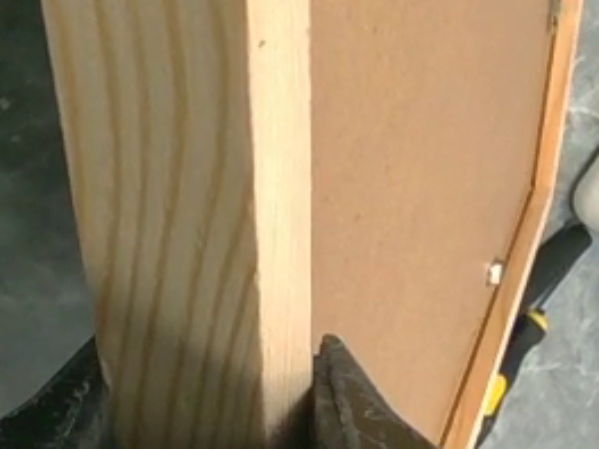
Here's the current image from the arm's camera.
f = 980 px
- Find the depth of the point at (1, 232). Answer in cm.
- 27.3 centimeters
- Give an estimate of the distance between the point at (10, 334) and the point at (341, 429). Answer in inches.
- 8.2 inches
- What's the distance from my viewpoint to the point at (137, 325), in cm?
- 10.9 centimeters
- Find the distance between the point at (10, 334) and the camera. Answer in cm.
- 29.0 centimeters
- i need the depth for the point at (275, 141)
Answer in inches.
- 3.8 inches
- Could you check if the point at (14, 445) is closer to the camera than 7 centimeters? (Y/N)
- N
